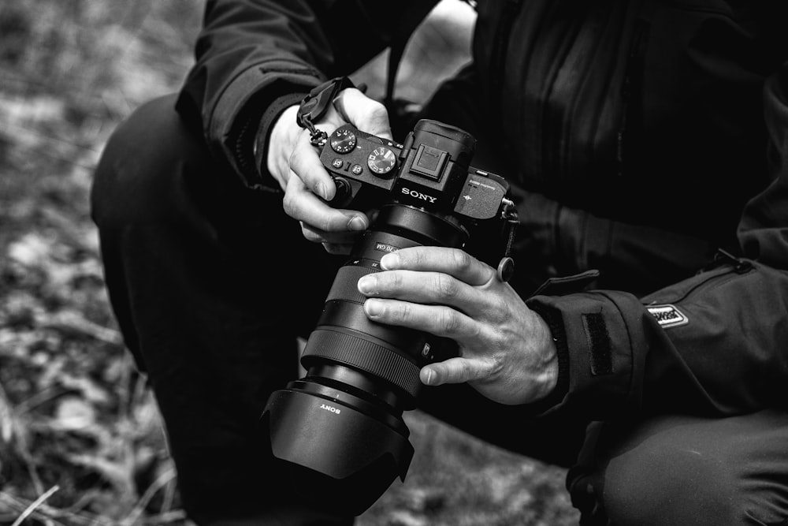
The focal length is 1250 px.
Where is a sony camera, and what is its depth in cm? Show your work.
Location: (359, 350)
Edge pixels: (318, 505), (438, 123)
Apparent size = sqrt((438 - 318)^2 + (505 - 123)^2) = 400 px
Actual size ≈ 27.0 cm
Depth = focal length * actual size / apparent size = 1250 * 27.0 / 400 = 84.4 cm
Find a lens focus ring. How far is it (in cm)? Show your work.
Location: (364, 357)
Edge pixels: (309, 338), (418, 378)
Apparent size = sqrt((418 - 309)^2 + (378 - 338)^2) = 116 px
Actual size ≈ 7.6 cm
Depth = focal length * actual size / apparent size = 1250 * 7.6 / 116 = 81.9 cm
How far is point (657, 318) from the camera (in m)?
0.894
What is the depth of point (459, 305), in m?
0.849
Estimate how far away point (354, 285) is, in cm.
84.5
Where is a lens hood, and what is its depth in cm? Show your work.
Location: (335, 446)
Edge pixels: (267, 404), (390, 484)
Apparent size = sqrt((390 - 267)^2 + (484 - 404)^2) = 147 px
Actual size ≈ 9.6 cm
Depth = focal length * actual size / apparent size = 1250 * 9.6 / 147 = 81.6 cm
